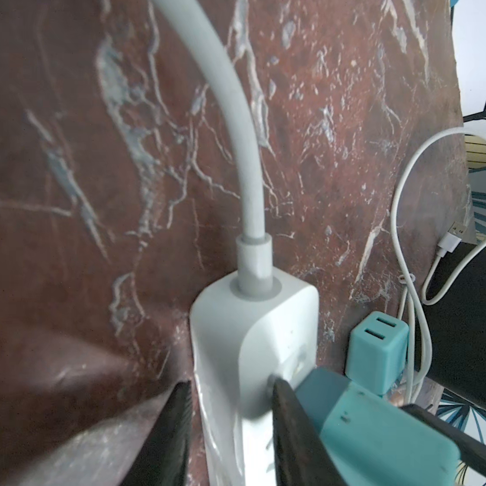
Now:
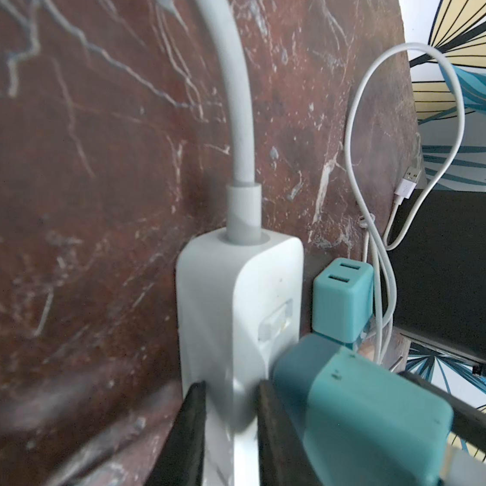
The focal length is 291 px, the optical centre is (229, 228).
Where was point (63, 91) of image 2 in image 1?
[195, 217]
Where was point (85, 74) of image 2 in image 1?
[209, 203]
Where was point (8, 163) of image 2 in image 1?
[160, 269]
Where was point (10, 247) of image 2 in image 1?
[153, 321]
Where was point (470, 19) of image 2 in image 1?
out of view
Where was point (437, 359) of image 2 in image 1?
[472, 410]
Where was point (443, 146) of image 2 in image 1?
out of view
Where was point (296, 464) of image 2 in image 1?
on the gripper
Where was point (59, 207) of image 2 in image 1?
[182, 292]
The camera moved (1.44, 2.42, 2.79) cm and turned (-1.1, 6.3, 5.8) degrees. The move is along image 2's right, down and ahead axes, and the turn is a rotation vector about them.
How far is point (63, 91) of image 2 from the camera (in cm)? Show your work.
In image 1: (195, 217)
Lens distortion: small, but non-square pixels can throw off triangulation
Estimated depth ~ 6.2 cm
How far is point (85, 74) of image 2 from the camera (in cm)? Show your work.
In image 1: (209, 203)
Lens distortion: small, but non-square pixels can throw off triangulation
Estimated depth ~ 6.5 cm
